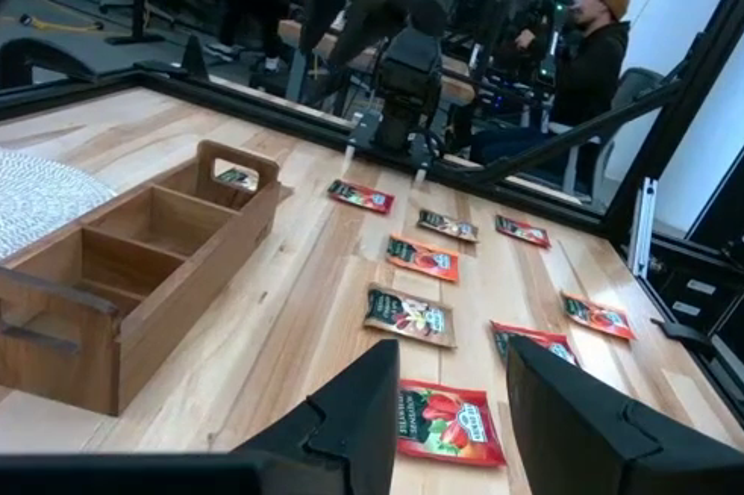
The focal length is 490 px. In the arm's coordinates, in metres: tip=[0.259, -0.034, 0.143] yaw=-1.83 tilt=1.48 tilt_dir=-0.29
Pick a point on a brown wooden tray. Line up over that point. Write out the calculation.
Brown wooden tray: at (70, 317)
Going straight down, the gripper lands: below the image
Offset right in the image ≈ -0.139 m
Offset up in the image ≈ 0.094 m
Image right, in the arm's axes = (cos(yaw), sin(yaw)) = (cos(-1.83), sin(-1.83)) = (-0.256, -0.967)
Image up, in the arm's axes = (-sin(yaw), cos(yaw)) = (0.967, -0.256)
Move = offset right × image right + offset up × image up = -0.139 × (-0.256, -0.967) + 0.094 × (0.967, -0.256) = (0.126, 0.110) m
Target = tip + move = (0.259, -0.034) + (0.126, 0.110) = (0.385, 0.076) m
Distance to move = √(0.126² + 0.110²) = 0.167 m
Lined up before moving (within 0.02 m)? 0.167 ≥ 0.02, so no
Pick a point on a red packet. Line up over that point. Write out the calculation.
Red packet: at (447, 432)
Going straight down, the gripper lands: below the image
Offset right in the image ≈ 0.059 m
Offset up in the image ≈ 0.143 m
Image right, in the arm's axes = (cos(yaw), sin(yaw)) = (cos(-1.83), sin(-1.83)) = (-0.256, -0.967)
Image up, in the arm's axes = (-sin(yaw), cos(yaw)) = (0.967, -0.256)
Move = offset right × image right + offset up × image up = 0.059 × (-0.256, -0.967) + 0.143 × (0.967, -0.256) = (0.123, -0.094) m
Target = tip + move = (0.259, -0.034) + (0.123, -0.094) = (0.382, -0.128) m
Distance to move = √(0.123² + (-0.094)²) = 0.155 m
Lined up before moving (within 0.02 m)? 0.155 ≥ 0.02, so no
